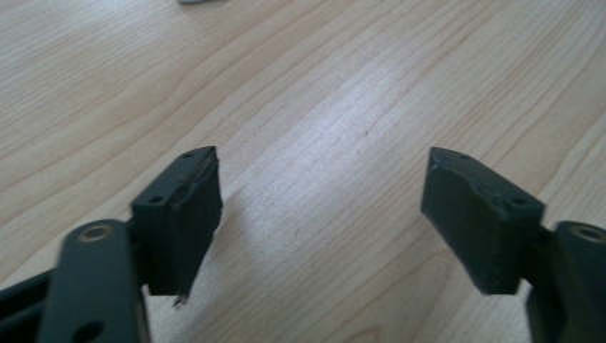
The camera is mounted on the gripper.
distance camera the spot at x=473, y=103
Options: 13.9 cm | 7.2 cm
13.9 cm

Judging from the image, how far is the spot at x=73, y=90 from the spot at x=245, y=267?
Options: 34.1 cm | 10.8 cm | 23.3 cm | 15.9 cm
10.8 cm

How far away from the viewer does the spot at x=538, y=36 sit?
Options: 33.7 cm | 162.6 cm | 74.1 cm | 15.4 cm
15.4 cm

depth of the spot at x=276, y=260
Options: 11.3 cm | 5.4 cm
11.3 cm

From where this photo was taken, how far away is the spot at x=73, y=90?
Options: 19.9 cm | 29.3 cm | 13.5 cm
13.5 cm

